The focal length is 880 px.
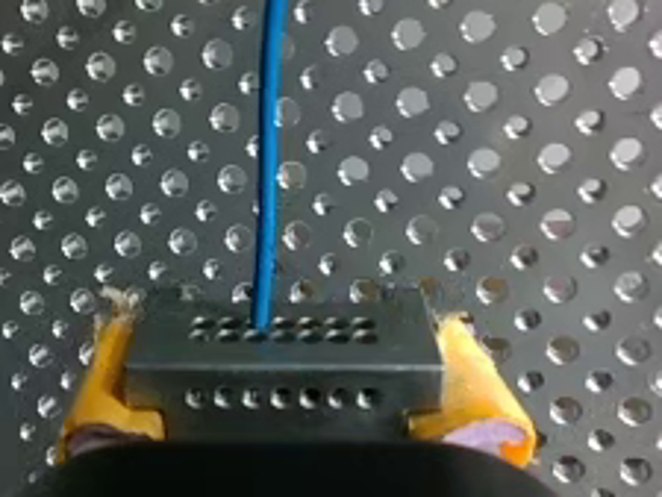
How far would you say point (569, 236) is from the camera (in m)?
0.273

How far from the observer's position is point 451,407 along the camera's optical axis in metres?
0.115

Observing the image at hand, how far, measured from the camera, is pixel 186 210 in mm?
291

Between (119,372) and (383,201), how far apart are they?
0.562 feet

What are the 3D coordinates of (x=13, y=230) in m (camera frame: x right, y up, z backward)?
(-0.112, 0.006, -0.305)

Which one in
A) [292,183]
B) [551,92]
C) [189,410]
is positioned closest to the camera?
[189,410]

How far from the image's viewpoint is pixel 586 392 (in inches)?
11.21

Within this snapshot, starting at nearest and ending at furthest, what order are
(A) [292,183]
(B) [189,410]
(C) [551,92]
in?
(B) [189,410]
(C) [551,92]
(A) [292,183]

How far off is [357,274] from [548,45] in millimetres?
90

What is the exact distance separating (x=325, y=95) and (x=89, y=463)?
20.5cm

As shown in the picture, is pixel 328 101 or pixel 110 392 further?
pixel 328 101

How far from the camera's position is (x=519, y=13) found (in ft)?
0.849

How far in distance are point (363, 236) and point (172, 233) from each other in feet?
0.212

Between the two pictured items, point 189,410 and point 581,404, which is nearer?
point 189,410

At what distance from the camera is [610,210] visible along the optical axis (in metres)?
0.269

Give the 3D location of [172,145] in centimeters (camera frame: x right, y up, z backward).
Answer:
(-5.2, 3.4, -28.7)

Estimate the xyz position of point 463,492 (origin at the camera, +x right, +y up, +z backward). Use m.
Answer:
(0.012, -0.022, -0.081)

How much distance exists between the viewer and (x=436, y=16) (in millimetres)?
262

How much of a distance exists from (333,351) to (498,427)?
2.3 centimetres

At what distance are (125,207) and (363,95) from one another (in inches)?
3.51

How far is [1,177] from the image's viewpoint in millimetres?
300

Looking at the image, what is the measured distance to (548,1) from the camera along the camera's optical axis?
0.842ft

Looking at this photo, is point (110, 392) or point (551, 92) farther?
point (551, 92)
